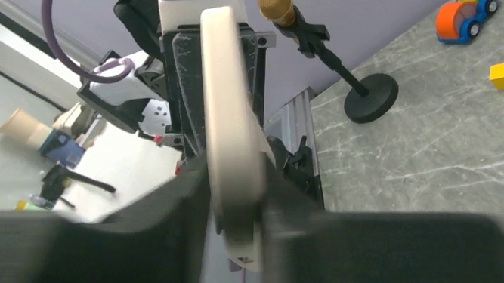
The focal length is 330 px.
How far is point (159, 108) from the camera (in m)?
0.57
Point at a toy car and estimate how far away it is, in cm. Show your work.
Location: (463, 14)
Endpoints: (449, 2), (481, 27)
Size in pixels = √((481 - 449)² + (27 - 2)²) = 41 px
True size ≈ 6.5 cm
Depth = focal length · true size / size in pixels = 330 · 6.5 / 41 = 52.3 cm
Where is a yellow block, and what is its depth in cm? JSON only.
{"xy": [503, 72], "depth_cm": 42.8}
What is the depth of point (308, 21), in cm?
71.3
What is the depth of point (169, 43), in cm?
21.6
